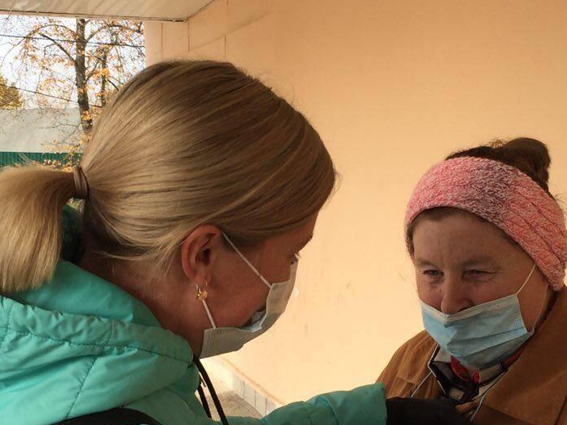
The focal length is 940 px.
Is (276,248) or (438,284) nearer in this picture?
(276,248)

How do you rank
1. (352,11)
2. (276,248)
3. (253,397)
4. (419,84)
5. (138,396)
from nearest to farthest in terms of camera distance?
(138,396) → (276,248) → (419,84) → (352,11) → (253,397)

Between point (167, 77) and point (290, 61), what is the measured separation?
5365 millimetres

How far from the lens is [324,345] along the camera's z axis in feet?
19.7

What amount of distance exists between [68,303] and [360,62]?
4.42 m

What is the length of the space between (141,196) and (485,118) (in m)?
2.99

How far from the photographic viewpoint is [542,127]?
355 centimetres

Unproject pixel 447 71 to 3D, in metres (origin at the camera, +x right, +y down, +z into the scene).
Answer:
(0.75, -0.64, 4.35)

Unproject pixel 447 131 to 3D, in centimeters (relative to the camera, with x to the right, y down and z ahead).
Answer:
(75, -37, 433)

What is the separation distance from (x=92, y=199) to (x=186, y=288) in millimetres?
174

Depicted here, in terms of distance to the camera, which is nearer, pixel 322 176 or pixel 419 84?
pixel 322 176

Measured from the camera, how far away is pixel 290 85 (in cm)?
653

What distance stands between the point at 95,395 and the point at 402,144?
3894 millimetres

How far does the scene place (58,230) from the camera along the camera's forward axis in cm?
114

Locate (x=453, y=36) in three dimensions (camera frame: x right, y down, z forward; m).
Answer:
(0.77, -0.79, 4.29)

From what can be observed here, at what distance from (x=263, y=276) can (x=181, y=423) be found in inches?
10.1

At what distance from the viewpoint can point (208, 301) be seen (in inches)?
50.9

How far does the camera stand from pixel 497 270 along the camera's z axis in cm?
168

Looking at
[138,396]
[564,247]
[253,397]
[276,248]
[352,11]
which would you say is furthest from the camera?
[253,397]

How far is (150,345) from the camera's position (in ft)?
3.70

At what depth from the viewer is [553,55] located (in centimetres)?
350

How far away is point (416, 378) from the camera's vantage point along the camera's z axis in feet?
6.30
